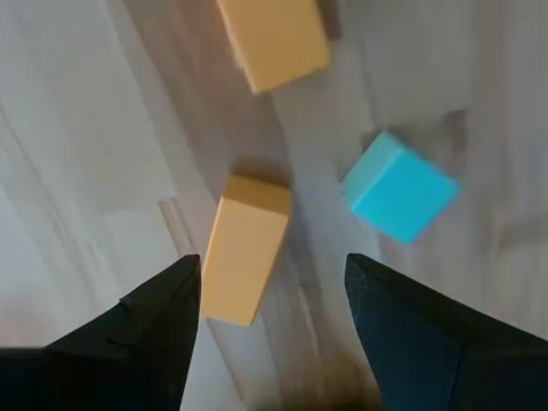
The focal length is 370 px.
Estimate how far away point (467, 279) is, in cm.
18.3
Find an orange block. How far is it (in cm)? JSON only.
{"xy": [254, 211], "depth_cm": 14.6}
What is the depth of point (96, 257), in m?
0.195
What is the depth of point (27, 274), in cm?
20.3
